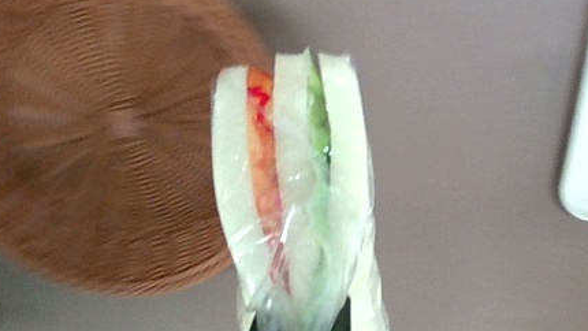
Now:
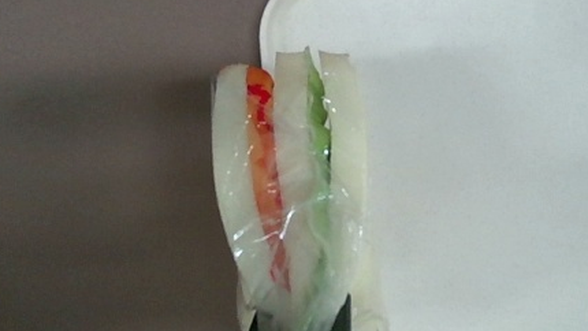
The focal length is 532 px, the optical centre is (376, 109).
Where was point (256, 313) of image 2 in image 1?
on the gripper
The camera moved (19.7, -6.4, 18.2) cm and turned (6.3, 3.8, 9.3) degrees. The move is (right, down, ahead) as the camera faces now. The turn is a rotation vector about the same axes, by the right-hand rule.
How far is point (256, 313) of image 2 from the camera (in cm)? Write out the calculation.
Same point in image 1: it moves with the camera, so can't triangulate
Depth: about 13.1 cm
